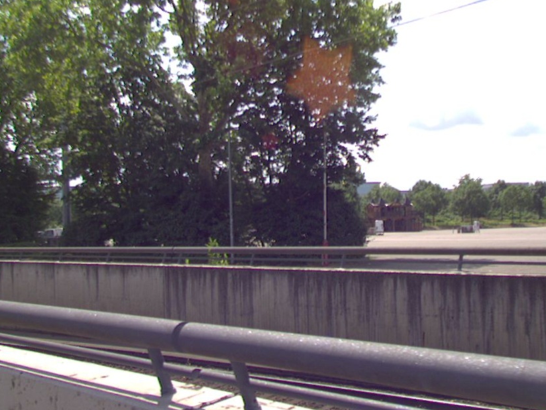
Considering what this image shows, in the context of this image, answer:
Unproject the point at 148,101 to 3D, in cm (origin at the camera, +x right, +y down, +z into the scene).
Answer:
(-696, -556, 3735)

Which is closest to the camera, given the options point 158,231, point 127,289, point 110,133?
point 127,289

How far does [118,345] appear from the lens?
16.1m

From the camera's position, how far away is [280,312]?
13.1 meters

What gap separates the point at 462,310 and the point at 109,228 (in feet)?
99.9

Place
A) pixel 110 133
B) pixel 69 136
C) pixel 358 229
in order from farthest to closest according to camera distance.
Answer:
pixel 69 136 → pixel 110 133 → pixel 358 229

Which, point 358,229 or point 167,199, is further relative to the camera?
point 167,199

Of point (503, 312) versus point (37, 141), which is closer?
point (503, 312)

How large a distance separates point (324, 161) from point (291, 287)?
13.3 m

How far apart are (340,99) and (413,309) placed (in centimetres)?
1685

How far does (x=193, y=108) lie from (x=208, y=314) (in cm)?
2107

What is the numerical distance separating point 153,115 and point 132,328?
18.3m

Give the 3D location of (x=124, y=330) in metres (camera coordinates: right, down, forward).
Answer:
(-3.73, 3.08, 16.63)

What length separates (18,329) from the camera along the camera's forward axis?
20396 millimetres

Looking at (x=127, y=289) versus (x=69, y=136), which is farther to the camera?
(x=69, y=136)

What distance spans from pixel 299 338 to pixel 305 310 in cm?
58

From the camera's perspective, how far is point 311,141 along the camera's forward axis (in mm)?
25801

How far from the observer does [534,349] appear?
9.63 metres

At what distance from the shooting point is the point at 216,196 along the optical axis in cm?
3127

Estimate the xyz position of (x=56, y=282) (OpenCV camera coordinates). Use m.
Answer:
(-6.13, 2.16, 18.85)

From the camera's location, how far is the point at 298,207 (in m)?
27.2

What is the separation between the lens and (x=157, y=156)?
3330cm

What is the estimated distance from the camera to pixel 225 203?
104 feet
